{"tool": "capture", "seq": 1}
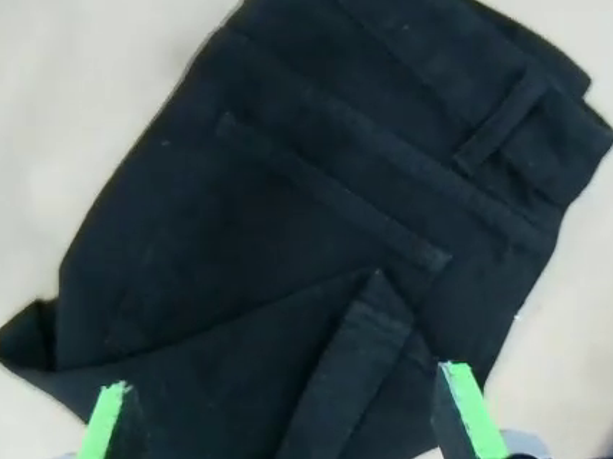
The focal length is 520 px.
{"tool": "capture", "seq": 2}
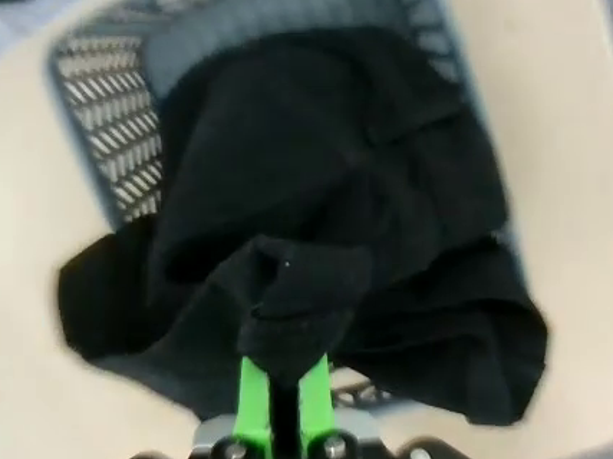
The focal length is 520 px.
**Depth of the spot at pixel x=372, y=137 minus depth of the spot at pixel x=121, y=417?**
-8.4 inches.

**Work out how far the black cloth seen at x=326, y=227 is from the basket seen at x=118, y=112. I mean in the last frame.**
6.5 inches.

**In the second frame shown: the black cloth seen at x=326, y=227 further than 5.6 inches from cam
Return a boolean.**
True

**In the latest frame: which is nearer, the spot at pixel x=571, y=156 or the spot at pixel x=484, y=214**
The spot at pixel x=484, y=214.

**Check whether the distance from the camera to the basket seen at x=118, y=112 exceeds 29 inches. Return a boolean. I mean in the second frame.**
False

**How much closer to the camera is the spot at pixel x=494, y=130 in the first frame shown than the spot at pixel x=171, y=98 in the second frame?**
5.8 inches.

